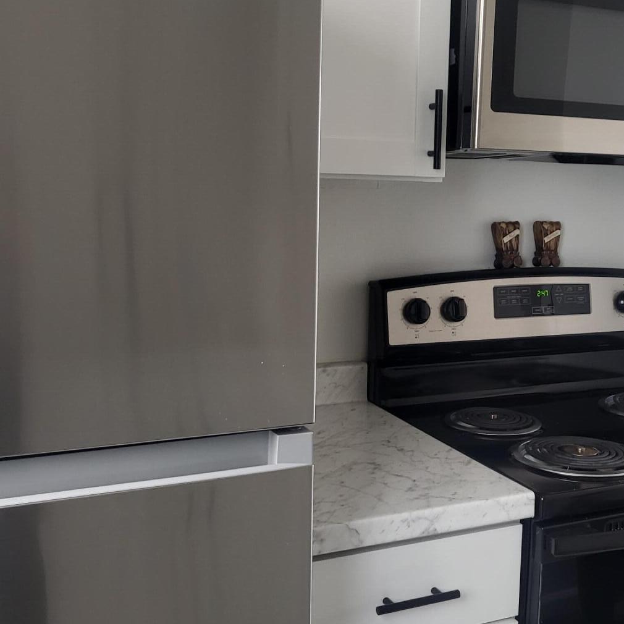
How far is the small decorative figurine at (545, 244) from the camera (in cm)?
203.1
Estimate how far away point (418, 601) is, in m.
1.308
